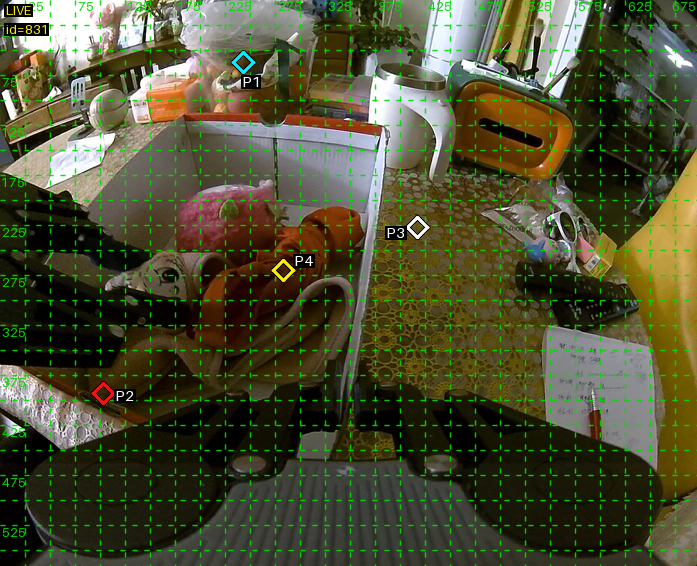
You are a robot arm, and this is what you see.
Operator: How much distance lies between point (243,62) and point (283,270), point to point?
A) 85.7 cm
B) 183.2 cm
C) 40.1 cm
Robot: C
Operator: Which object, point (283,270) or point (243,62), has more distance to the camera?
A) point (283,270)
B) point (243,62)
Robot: B
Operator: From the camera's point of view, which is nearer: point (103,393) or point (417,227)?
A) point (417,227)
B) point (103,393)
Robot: B
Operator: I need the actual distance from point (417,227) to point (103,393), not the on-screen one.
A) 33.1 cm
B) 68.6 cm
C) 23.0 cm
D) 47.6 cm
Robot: A
